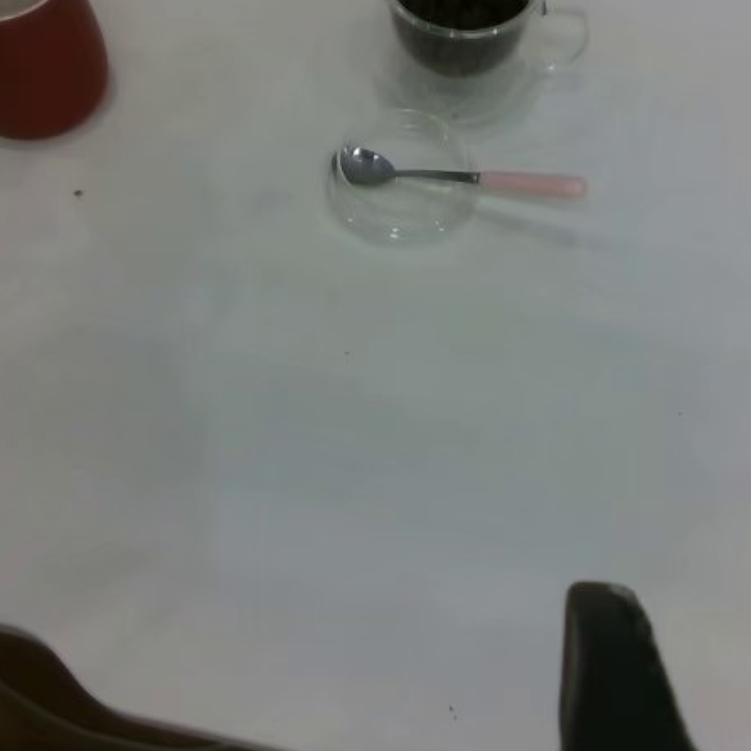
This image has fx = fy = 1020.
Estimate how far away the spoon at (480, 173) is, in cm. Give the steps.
Real size ≈ 14.2 cm
Edges: (340, 165), (583, 179)
Apparent size = √((583 - 340)² + (179 - 165)²) = 243 px
Distance from the camera = focal length · real size / apparent size = 1020 · 14.2 / 243 = 59.6 cm
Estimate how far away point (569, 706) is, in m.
0.10
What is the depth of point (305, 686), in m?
0.46
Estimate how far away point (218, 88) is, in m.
0.63
